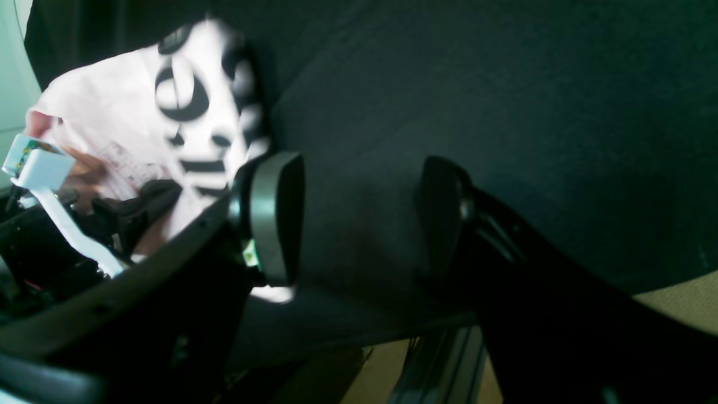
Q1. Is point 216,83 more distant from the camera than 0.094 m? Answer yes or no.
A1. Yes.

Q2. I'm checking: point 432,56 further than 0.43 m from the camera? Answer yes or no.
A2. No.

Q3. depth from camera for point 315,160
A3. Depth: 0.243 m.

